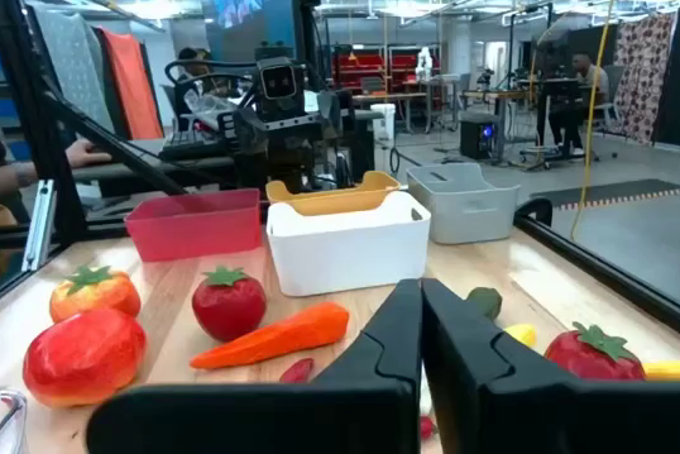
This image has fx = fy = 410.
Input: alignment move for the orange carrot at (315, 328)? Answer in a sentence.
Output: Getting the TCP in line with the orange carrot takes 7.1 cm left and 16.4 cm down.
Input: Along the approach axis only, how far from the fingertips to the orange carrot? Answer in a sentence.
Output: The gripper's remaining advance to be level with the orange carrot is 22.9 cm.
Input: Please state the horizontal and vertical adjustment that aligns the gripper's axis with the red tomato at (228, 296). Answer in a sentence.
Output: It's 15.2 cm left and 13.6 cm down in the gripper's frame.
